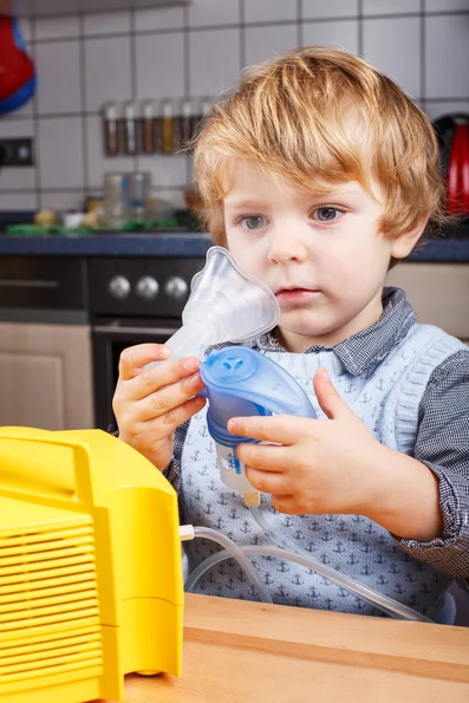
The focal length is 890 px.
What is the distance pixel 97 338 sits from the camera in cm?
242

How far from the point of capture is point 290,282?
0.92 m

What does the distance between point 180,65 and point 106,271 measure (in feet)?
2.99

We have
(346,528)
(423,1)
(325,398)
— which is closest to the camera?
(325,398)

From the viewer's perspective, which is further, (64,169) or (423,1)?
(64,169)

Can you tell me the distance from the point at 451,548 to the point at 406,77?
2.19 metres

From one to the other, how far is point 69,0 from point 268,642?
2.63 meters

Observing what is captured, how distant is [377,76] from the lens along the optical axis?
1.00 m

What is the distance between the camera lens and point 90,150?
3066mm

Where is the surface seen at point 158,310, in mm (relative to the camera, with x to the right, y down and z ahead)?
(-199, -109, 2347)

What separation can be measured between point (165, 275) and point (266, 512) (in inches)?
55.4

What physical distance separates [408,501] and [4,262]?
1.99 meters

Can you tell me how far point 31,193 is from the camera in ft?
10.4

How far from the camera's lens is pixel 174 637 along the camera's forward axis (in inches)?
24.0

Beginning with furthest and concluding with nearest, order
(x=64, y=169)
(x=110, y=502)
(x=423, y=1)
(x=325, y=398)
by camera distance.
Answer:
(x=64, y=169), (x=423, y=1), (x=325, y=398), (x=110, y=502)

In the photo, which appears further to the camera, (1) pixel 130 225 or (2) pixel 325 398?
(1) pixel 130 225

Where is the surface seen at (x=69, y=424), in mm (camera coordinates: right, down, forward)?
(-470, 208, 2529)

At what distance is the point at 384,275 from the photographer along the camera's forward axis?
1035 millimetres

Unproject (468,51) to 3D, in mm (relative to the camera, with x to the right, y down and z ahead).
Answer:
(693, -889, 2637)

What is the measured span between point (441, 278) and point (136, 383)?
1.44m

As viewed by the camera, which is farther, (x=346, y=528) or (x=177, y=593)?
(x=346, y=528)

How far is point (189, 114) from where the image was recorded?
2.90 metres

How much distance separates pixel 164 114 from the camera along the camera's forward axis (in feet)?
9.61
